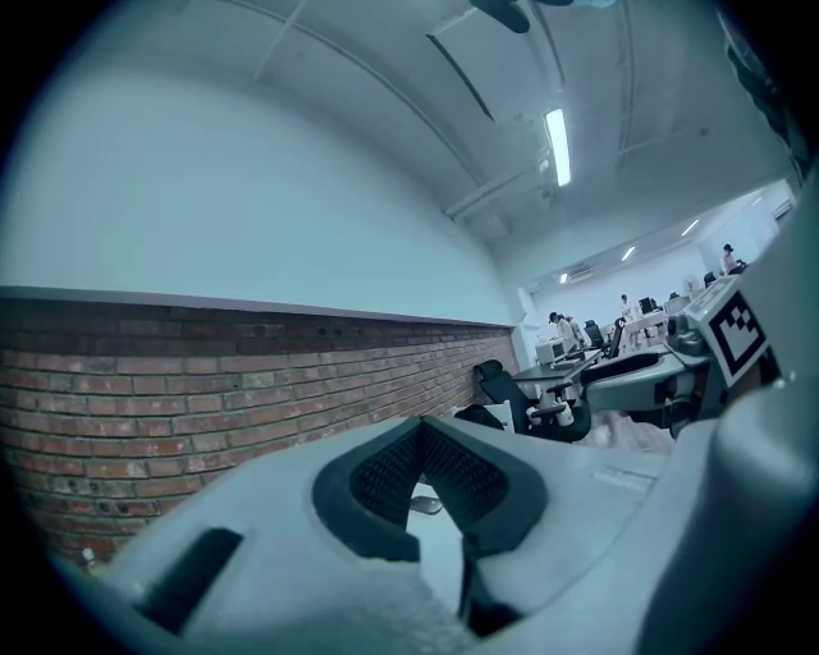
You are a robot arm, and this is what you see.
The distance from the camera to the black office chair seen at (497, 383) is 1571 millimetres.
